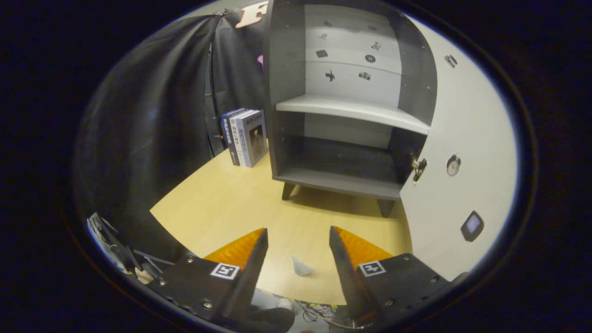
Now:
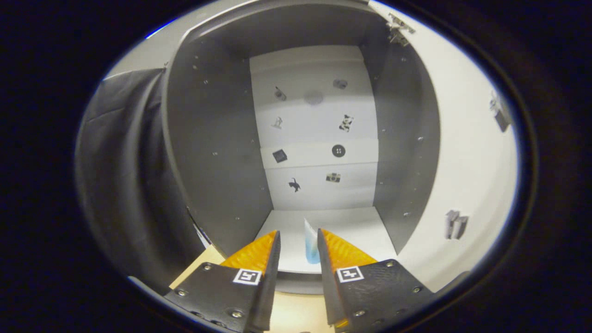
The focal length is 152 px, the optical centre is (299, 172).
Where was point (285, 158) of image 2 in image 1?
[325, 55]
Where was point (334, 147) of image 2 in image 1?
[366, 55]
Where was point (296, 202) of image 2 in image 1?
[328, 90]
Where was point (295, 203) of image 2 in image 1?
[327, 90]
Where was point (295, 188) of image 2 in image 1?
[330, 78]
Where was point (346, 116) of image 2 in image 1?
[376, 42]
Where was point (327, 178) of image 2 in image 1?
[359, 75]
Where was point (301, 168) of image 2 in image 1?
[338, 64]
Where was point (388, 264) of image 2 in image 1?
on the gripper
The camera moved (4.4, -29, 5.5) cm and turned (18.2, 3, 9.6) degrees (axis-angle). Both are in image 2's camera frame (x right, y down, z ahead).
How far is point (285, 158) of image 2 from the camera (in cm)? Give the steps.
Match in image 1: (325, 55)
Lens distortion: too large to triangulate
Depth by eye ≈ 46.1 cm
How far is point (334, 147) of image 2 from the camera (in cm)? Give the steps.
Match in image 1: (366, 55)
Lens distortion: too large to triangulate
Depth by eye ≈ 42.7 cm
